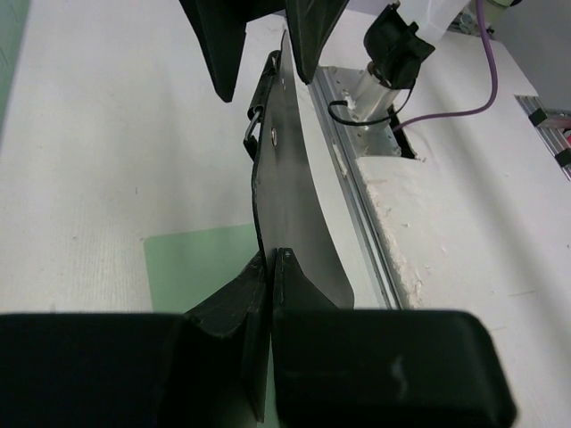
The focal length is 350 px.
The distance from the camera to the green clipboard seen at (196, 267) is 37.7 centimetres.
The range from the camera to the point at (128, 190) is 39.4 centimetres.
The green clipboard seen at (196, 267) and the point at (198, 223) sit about 5.4 centimetres from each other.
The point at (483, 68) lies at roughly 83.7 centimetres from the camera.
